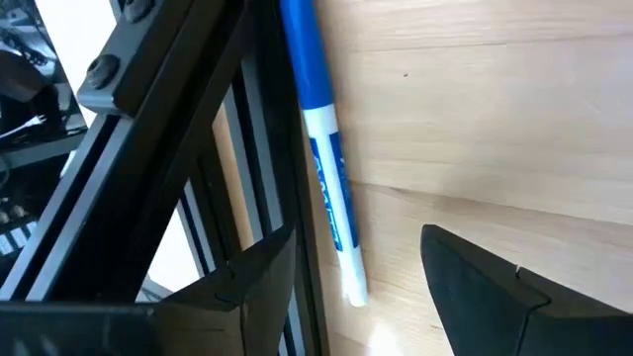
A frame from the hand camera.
In the gripper frame, the vertical correction needed to align with the blue marker near x=321, y=148 is 2.7 centimetres up.
In the pointing direction, the distance still to close between the jaws and the blue marker near x=321, y=148 is 1.5 centimetres.
The sideways correction needed to align the end effector with the blue marker near x=321, y=148 is 0.9 centimetres left.
